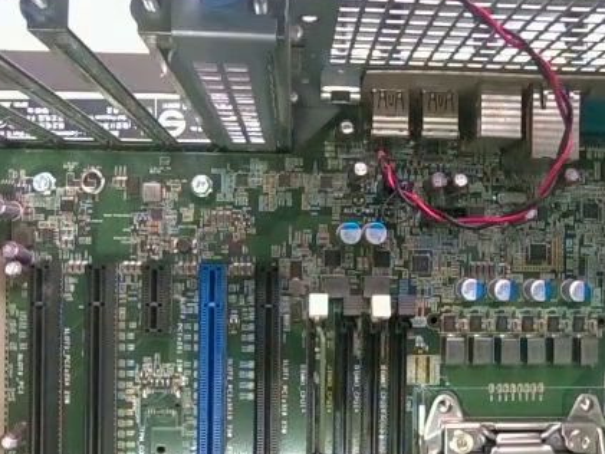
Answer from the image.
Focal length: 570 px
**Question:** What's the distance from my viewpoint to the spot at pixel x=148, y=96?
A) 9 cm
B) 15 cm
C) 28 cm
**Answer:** B)

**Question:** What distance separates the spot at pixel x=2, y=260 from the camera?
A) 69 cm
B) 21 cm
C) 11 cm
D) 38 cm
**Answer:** B)

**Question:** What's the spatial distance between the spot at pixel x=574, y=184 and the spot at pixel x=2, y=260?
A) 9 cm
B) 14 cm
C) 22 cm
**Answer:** C)

